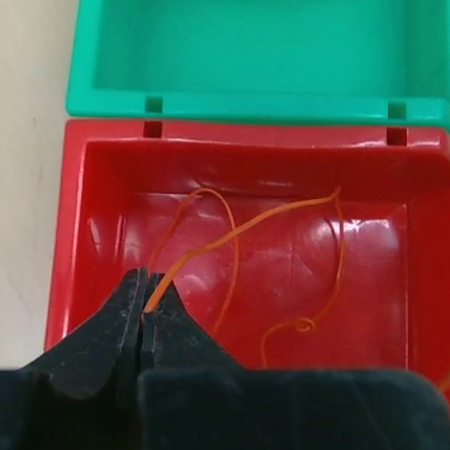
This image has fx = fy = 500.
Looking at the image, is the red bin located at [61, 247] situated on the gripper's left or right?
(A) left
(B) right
(A)
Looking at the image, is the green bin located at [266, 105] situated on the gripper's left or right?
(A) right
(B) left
(A)
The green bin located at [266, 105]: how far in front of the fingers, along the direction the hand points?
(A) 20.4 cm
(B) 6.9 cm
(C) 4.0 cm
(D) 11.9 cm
(B)
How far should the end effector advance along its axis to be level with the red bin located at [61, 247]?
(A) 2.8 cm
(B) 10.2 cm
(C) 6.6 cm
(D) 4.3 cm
(A)
